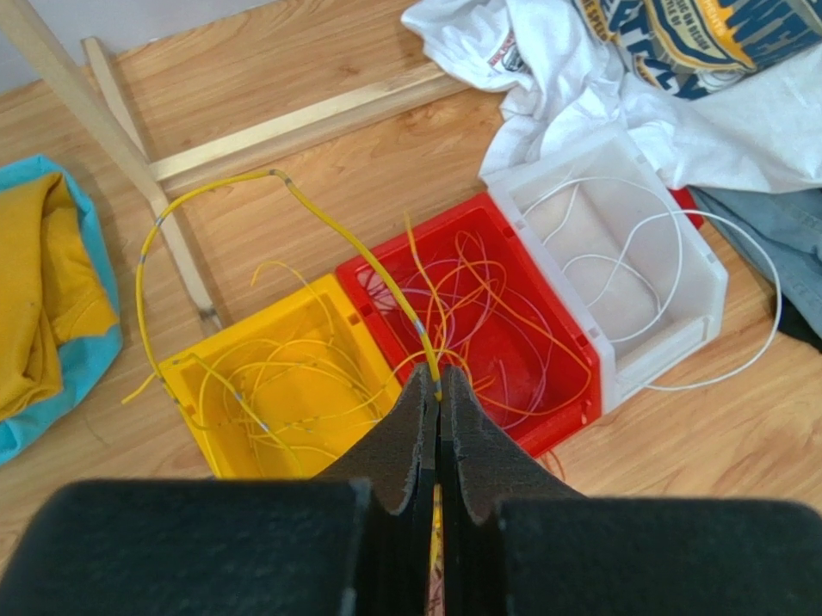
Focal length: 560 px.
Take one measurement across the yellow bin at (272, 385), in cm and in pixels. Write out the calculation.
Real span ≈ 11.9 cm
Edges: (195, 440), (375, 345)
Span in the image = √((375 − 195)² + (440 − 345)²) = 204 px
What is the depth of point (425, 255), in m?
0.386
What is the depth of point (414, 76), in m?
0.444
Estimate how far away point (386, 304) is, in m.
0.373
